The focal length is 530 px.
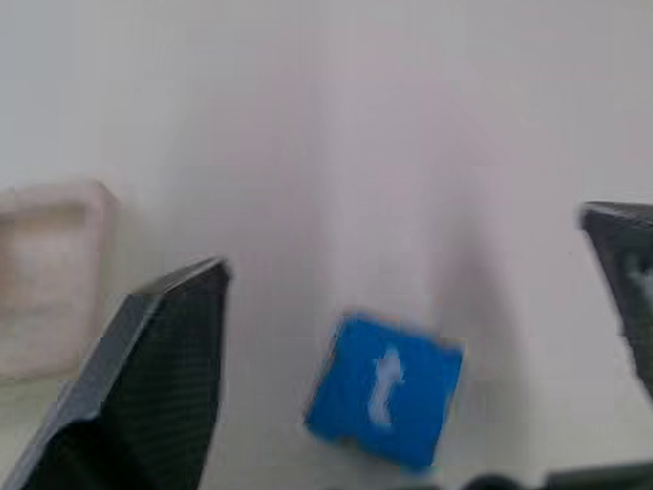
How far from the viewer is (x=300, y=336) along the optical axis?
0.129 metres

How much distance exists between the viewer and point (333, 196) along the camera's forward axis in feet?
0.492

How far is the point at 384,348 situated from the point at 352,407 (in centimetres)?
1.4

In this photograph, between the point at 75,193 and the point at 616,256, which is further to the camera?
the point at 75,193

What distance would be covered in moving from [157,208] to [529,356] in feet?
0.344

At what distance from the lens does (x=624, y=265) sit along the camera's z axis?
81 mm

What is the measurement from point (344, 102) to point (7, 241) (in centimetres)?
10.3

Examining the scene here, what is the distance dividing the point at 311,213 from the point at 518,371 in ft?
0.222

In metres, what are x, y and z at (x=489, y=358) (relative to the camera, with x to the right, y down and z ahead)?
(0.039, 0.027, 0.125)

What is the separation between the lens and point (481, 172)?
15.0 centimetres

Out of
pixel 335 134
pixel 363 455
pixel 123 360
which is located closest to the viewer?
pixel 123 360

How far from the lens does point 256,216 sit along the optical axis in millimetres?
148

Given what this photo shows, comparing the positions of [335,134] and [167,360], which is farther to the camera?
[335,134]

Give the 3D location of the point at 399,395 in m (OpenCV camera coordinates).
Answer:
(0.015, 0.031, 0.109)

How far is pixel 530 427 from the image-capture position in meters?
0.116

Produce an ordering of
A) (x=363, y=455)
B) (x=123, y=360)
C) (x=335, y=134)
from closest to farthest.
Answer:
(x=123, y=360)
(x=363, y=455)
(x=335, y=134)

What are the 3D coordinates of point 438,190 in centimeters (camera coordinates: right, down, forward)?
(3.2, -1.5, 14.8)

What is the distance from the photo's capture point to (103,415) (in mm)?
62

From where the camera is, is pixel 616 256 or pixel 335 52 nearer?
pixel 616 256

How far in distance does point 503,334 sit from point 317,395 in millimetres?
49

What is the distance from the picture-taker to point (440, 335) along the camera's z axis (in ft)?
0.423

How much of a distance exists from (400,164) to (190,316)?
8.9cm

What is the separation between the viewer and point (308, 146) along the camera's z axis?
15.9cm
